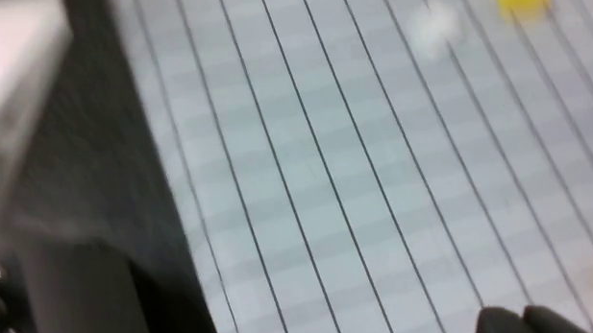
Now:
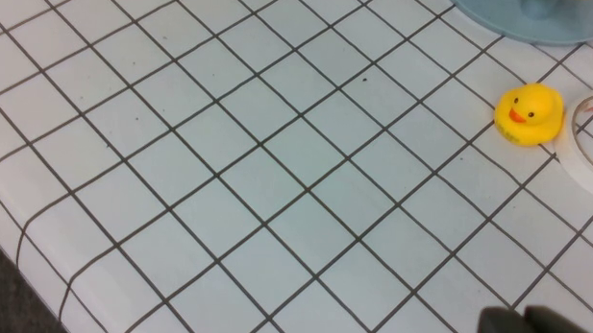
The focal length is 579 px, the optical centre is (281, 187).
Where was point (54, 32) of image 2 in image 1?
[276, 77]
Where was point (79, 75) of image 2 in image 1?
[283, 121]
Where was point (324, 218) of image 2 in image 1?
[425, 312]
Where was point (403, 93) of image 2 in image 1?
[536, 229]
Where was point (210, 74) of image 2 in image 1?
[381, 154]
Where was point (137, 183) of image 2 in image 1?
[295, 227]
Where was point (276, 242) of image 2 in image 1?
[380, 316]
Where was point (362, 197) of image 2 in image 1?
[463, 307]
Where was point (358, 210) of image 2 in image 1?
[455, 317]
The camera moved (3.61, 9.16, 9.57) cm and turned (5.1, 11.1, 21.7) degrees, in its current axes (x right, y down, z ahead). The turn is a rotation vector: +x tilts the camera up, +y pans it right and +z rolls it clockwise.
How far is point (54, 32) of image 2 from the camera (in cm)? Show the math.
In image 1: (276, 77)
Lens distortion: small
Corrected for the turn = (276, 77) rotated by (-5.1, -11.1, -21.7) degrees = (134, 157)
Shift in y = 157 − 32 = 125 px
Pixels from centre = 157 − 187 = -30 px
Depth = (focal length × move down − pixels from centre × move ahead) / shift = (579 × 9.16 − (-30) × 9.57) / 125 = (5303.64 − (-287.1)) / 125 = 5590.74 / 125 = 44.7 cm
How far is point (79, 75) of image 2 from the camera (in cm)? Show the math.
In image 1: (283, 121)
Lens distortion: small
Corrected for the turn = (283, 121) rotated by (-5.1, -11.1, -21.7) degrees = (157, 196)
Shift in y = 196 − 75 = 121 px
Pixels from centre = 196 − 187 = 9 px
Depth = (focal length × move down − pixels from centre × move ahead) / shift = (579 × 9.16 − 9 × 9.57) / 121 = (5303.64 − 86.13) / 121 = 5217.51 / 121 = 43.1 cm
